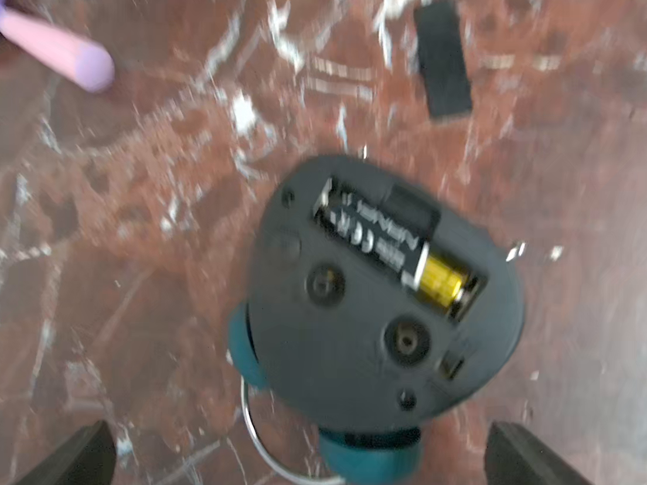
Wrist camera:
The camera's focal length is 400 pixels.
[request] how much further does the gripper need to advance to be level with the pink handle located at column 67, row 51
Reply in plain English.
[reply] The along-axis distance from the fingertips to the pink handle located at column 67, row 51 works out to 19 cm.
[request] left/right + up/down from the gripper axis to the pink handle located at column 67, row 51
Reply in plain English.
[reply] To line the gripper up with the pink handle located at column 67, row 51 in its own frame, it should move 14 cm to the left and 7 cm up.
